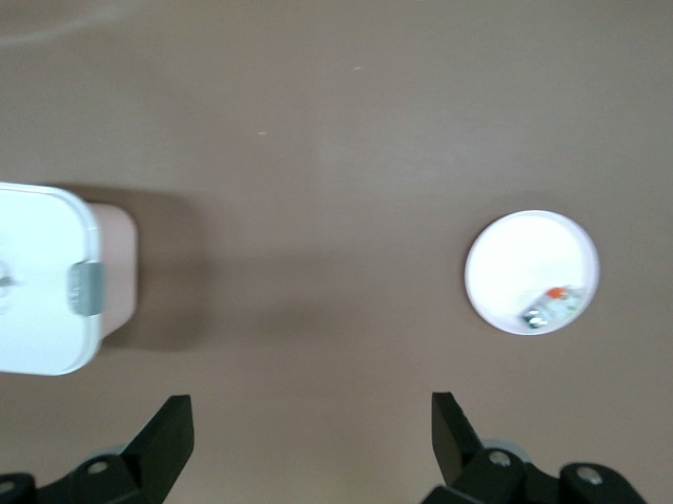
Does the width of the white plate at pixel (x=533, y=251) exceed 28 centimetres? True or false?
false

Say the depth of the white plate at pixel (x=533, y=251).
Close to 597 millimetres.

